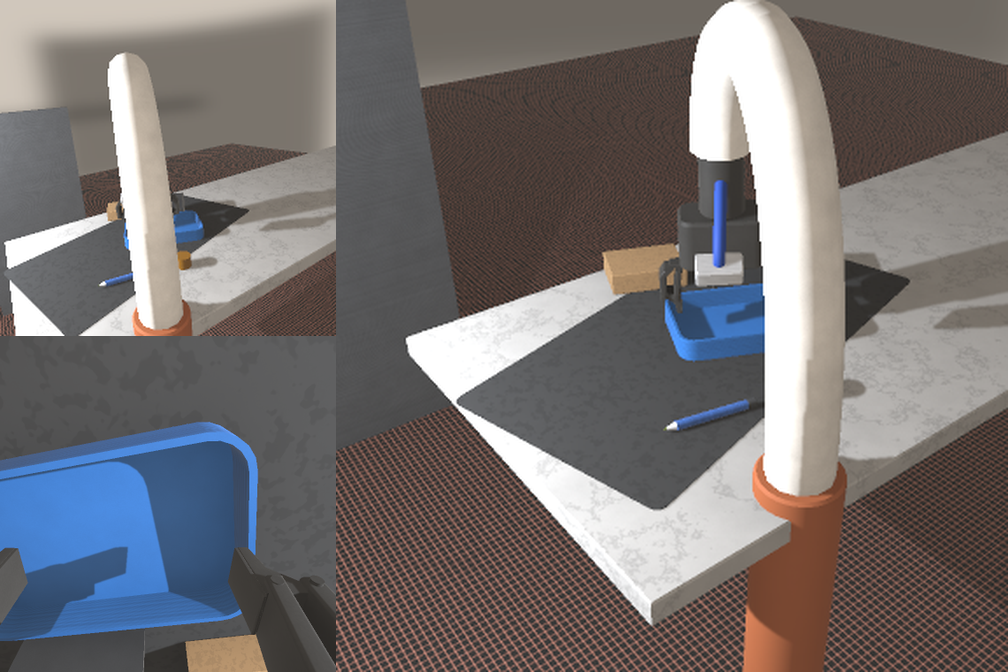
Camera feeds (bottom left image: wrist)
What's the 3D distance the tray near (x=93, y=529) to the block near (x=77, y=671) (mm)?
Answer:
93 mm
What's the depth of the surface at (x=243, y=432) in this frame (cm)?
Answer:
12.1 cm
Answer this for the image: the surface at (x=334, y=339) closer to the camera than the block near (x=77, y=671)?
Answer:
Yes
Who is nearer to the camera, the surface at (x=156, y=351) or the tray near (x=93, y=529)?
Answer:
The surface at (x=156, y=351)
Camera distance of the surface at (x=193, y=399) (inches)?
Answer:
4.4 in
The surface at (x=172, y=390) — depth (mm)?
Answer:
110 mm
